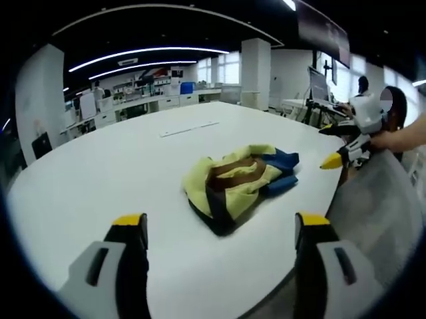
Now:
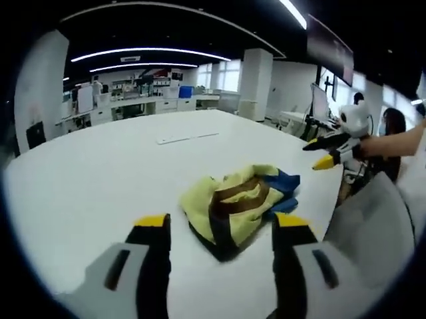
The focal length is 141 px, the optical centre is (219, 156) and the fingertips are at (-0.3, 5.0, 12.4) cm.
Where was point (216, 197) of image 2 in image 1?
[212, 173]
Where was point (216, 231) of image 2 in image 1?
[213, 205]
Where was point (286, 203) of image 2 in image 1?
[285, 179]
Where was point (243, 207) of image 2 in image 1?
[238, 181]
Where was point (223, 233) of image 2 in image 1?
[219, 207]
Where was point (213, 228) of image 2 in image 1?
[210, 203]
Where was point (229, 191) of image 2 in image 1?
[225, 167]
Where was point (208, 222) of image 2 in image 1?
[205, 198]
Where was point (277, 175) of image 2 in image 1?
[274, 154]
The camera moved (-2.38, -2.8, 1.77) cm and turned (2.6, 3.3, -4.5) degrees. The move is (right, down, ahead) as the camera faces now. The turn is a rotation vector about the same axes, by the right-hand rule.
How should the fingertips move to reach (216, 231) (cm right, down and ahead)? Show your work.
Same point in image 1: (213, 205)
Lens distortion: too large to triangulate
Depth by eye ≈ 18.7 cm
Right of the camera ≈ -0.4 cm
Down from the camera ≈ 11.2 cm
Offset = (right, down, depth) - fingertips = (-0.4, 11.2, 18.7) - (-0.3, 5.0, 12.4) = (-0.1, 6.2, 6.3) cm
Between the fingers? no
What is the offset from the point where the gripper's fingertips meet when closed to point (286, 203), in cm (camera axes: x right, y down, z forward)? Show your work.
Same point in image 1: (285, 179)
Lens distortion: too large to triangulate
Depth by eye ≈ 27.3 cm
Right of the camera ≈ 14.8 cm
Down from the camera ≈ 10.4 cm
Offset = (right, down, depth) - fingertips = (14.8, 10.4, 27.3) - (-0.3, 5.0, 12.4) = (15.1, 5.4, 14.9) cm
Between the fingers? no
